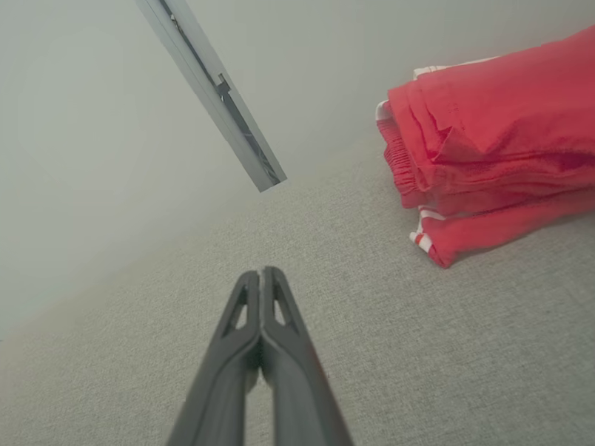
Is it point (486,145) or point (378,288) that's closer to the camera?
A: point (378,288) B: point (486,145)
B

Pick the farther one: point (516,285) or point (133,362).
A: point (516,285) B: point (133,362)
B

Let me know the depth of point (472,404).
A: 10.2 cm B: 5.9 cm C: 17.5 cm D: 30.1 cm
C

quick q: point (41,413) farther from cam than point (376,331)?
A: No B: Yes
B

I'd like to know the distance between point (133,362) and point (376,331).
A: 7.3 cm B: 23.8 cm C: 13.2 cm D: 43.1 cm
B

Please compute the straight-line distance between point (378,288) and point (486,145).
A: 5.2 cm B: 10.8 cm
B

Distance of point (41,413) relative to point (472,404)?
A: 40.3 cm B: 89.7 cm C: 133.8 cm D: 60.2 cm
A

